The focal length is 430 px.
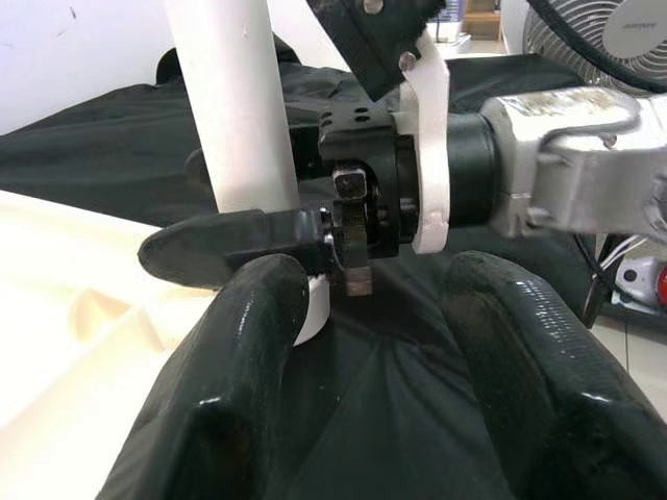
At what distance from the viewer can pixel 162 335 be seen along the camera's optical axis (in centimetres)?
19.9

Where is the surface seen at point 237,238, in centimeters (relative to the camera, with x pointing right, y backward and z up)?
(-3.4, -14.7, 0.3)

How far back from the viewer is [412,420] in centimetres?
18.7

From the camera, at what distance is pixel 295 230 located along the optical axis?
14.6cm

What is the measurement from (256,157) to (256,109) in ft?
0.060

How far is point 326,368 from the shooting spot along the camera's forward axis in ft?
0.686

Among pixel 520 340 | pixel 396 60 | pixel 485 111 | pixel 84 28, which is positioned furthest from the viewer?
pixel 84 28

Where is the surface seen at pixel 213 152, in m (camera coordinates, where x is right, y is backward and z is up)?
(-0.049, -0.171, 0.038)

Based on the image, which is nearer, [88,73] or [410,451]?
[410,451]

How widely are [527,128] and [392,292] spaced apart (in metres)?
0.124

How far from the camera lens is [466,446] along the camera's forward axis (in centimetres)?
17.5

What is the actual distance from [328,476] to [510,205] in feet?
0.421

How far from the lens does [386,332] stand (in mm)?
223

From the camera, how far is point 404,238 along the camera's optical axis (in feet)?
0.553

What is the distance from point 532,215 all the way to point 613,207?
0.090 ft

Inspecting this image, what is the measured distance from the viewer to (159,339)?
0.201 meters

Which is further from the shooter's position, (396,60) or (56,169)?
(56,169)

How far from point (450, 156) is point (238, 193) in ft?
0.279

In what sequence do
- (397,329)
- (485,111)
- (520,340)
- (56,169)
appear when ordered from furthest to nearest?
(56,169) > (397,329) > (485,111) > (520,340)

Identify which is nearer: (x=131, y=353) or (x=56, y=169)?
(x=131, y=353)

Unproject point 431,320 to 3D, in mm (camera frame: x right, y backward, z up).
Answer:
(52, -229, -39)

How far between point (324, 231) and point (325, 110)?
5.3cm

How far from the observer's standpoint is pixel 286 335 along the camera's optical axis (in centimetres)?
8.4
